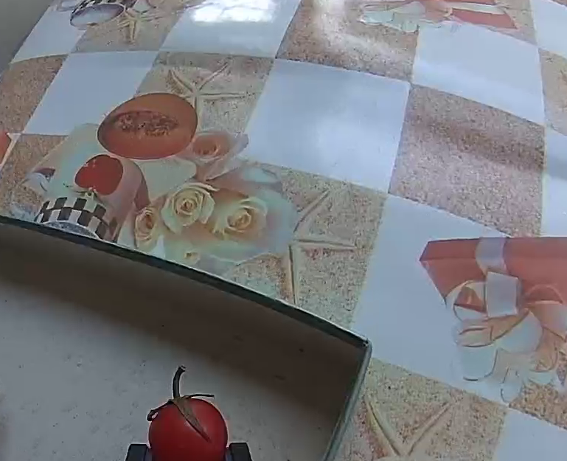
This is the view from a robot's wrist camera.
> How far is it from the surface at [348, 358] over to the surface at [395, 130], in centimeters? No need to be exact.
About 11cm apart.
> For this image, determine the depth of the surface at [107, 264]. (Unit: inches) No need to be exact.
6in or so.
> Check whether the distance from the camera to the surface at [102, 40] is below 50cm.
yes
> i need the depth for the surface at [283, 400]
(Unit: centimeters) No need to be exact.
Close to 15cm.
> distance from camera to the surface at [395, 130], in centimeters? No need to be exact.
About 19cm from the camera.
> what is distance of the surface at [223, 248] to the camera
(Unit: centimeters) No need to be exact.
Looks like 18cm.
